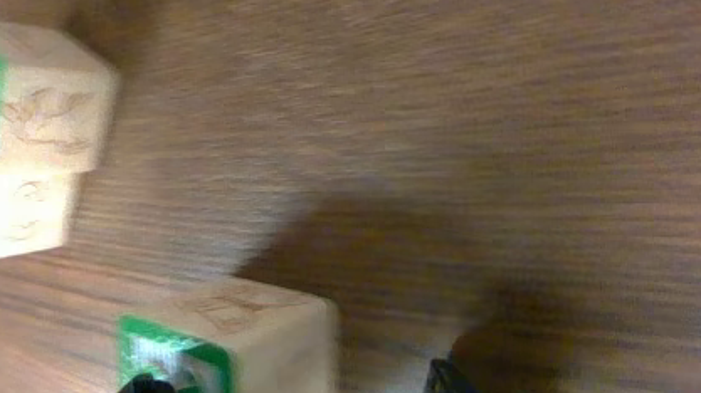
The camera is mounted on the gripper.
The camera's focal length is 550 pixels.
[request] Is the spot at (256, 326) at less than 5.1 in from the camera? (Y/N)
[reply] Y
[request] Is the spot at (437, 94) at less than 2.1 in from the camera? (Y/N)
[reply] N
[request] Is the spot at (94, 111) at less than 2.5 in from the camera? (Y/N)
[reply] N
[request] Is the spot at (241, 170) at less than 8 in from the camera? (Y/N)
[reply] Y
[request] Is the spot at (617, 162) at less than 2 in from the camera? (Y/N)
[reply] N
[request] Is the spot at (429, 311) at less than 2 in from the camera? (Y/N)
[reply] N
